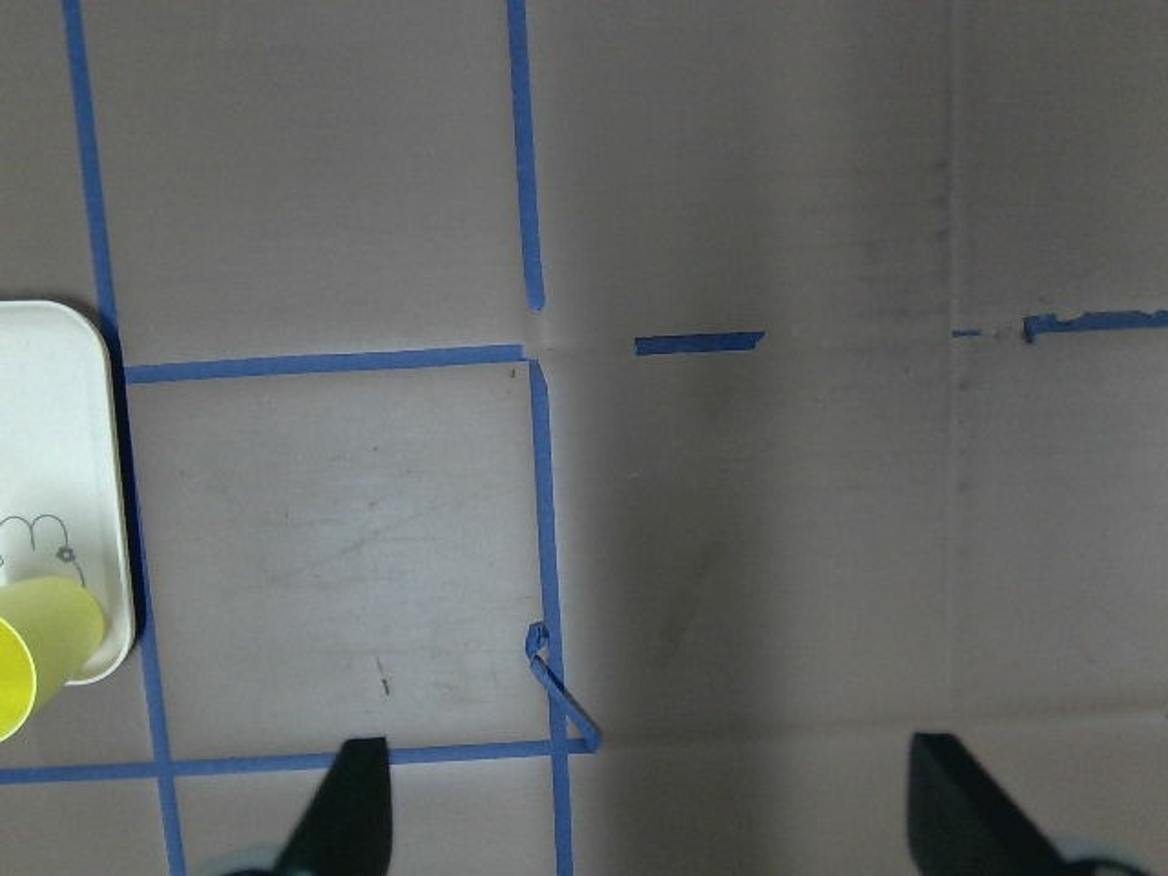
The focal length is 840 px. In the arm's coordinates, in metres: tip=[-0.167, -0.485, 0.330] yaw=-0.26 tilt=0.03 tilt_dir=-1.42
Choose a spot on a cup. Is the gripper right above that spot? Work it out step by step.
Cup: at (50, 619)
Spot straight below the gripper: (604, 466)
Offset right in the picture ≈ -0.294 m
Offset up in the picture ≈ -0.068 m
Picture right, in the arm's axes = (cos(yaw), sin(yaw)) = (cos(-0.26), sin(-0.26)) = (0.966, -0.257)
Picture up, in the arm's axes = (-sin(yaw), cos(yaw)) = (0.257, 0.966)
Move = offset right × picture right + offset up × picture up = -0.294 × (0.966, -0.257) + (-0.068) × (0.257, 0.966) = (-0.301, 0.010) m
New position = tip + move = (-0.167, -0.485) + (-0.301, 0.010) = (-0.468, -0.475) m
Length of the move = √((-0.301)² + 0.010²) = 0.301 m
Lined up (within 0.02 m)? 0.301 ≥ 0.02, so no
